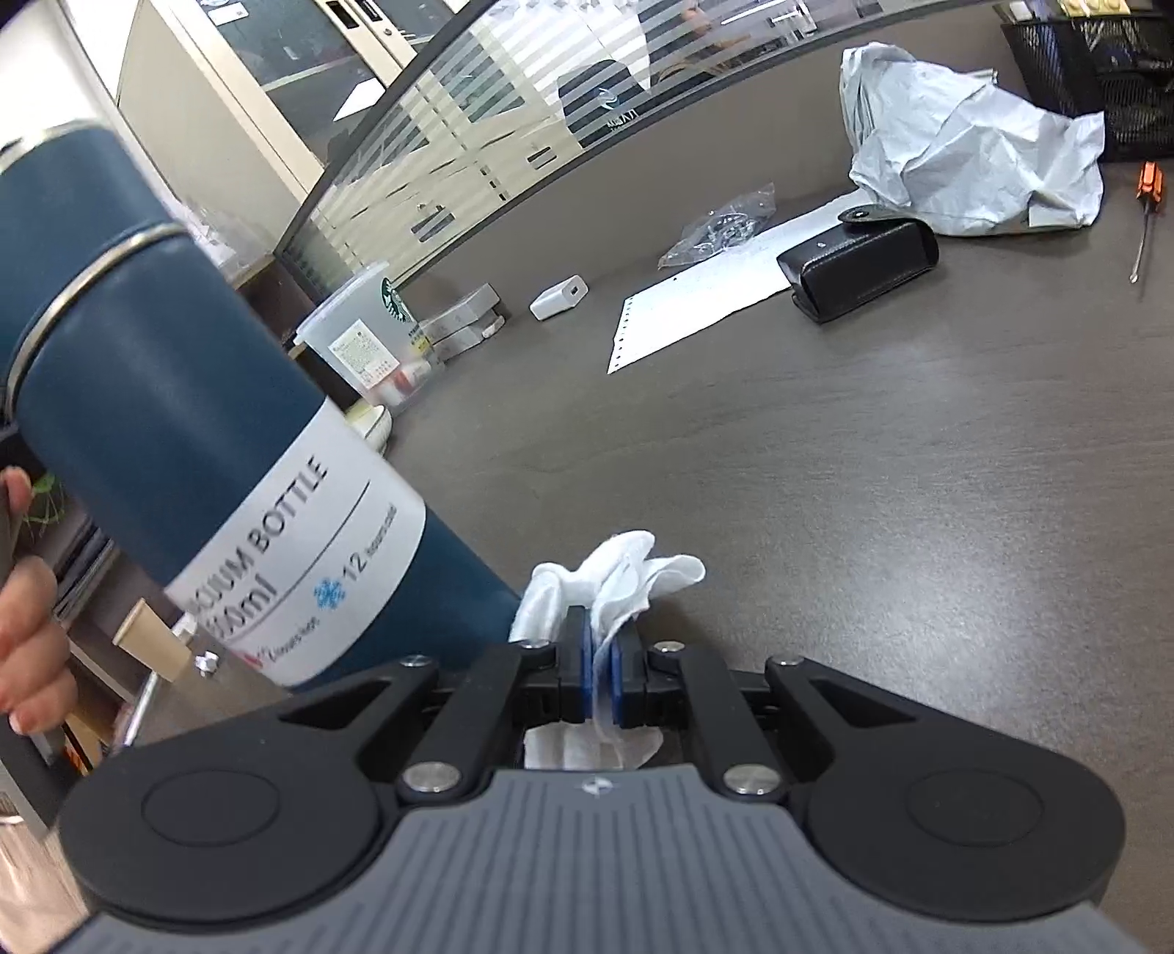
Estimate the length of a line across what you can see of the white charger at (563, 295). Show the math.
Actual size ≈ 6.1 cm
Endpoints: (532, 311), (585, 285)
Apparent size = √((585 − 532)² + (311 − 285)²) = 59 px
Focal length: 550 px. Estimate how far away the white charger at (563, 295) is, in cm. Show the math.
Distance from the camera = focal length × actual size ÷ apparent size = 550 × 6.1 ÷ 59 = 56.9 cm
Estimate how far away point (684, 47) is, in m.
0.349
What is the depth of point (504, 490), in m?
0.306
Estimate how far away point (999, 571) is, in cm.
10.9
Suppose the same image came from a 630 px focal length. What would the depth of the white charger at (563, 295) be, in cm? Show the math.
Distance from the camera = focal length × actual size ÷ apparent size = 630 × 6.1 ÷ 59 = 65.1 cm
